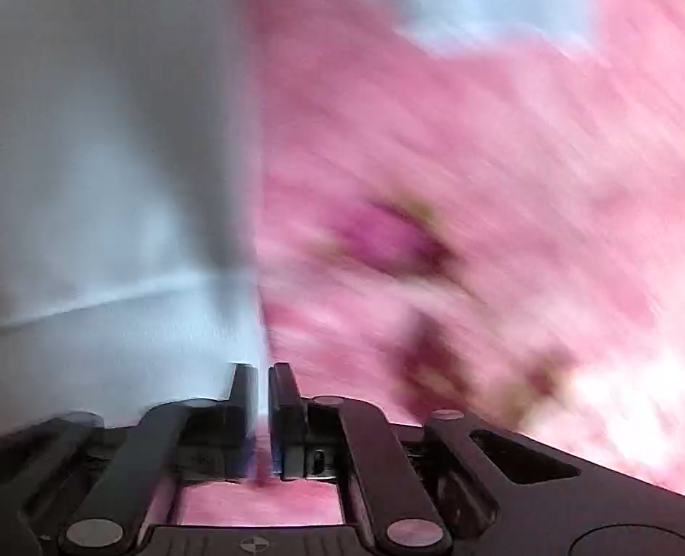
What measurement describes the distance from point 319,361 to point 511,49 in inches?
6.38

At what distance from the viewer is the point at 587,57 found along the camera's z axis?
0.219m

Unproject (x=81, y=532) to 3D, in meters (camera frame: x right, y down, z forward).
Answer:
(-0.030, 0.031, 0.054)

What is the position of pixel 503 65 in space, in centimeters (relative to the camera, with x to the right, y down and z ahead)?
(7.5, -9.3, 22.2)

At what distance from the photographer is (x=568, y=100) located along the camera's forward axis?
22.0cm

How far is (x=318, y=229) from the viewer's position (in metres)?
0.227

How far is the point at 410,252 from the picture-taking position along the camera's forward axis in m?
0.225

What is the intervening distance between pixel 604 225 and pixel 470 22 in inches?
4.13

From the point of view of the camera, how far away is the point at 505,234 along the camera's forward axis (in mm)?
222

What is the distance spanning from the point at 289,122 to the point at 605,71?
15.0 cm

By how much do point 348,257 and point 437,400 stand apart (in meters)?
0.071

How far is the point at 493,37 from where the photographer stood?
21.8 centimetres

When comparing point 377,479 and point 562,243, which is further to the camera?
point 562,243

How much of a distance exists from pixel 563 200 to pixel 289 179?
0.119 metres

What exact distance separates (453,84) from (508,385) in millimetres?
131

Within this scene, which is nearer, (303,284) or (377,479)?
(377,479)

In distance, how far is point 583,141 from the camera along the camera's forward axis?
219 mm

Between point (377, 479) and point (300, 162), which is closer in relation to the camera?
point (377, 479)

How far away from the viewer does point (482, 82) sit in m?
0.222

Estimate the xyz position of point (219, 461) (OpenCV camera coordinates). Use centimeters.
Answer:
(-2.1, 3.4, 9.2)

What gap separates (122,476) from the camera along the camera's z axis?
0.068m
